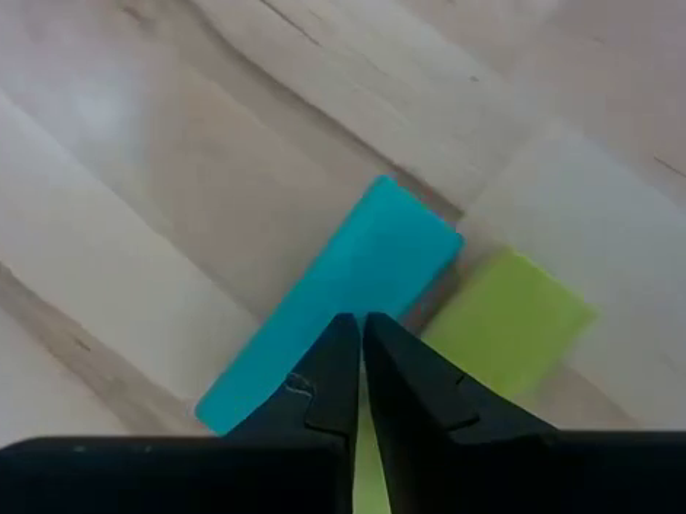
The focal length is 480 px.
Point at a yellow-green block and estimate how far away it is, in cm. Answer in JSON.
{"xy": [504, 329], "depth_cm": 10.2}
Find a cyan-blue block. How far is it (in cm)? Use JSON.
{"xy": [393, 245], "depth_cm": 11.0}
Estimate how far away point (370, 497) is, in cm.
11.2
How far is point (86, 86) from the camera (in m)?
0.14
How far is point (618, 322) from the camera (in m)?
0.11
